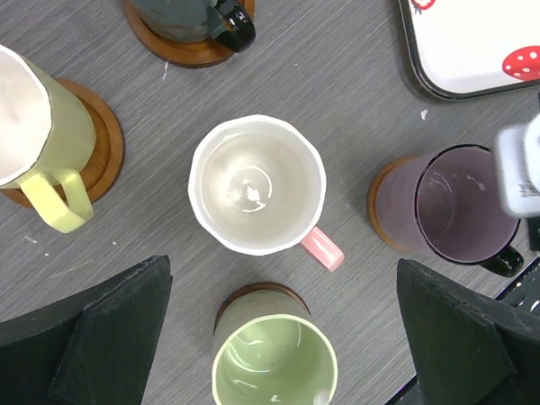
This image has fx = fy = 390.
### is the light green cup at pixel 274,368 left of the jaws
yes

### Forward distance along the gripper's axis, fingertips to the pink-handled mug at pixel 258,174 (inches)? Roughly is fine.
6in

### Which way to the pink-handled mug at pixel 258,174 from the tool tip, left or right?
left

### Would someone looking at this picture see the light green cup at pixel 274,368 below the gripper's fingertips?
yes

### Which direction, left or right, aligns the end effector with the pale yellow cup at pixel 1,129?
left

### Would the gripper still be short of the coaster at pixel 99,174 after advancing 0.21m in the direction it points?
no

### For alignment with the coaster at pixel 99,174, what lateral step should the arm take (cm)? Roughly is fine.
left 16cm

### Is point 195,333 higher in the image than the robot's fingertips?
no

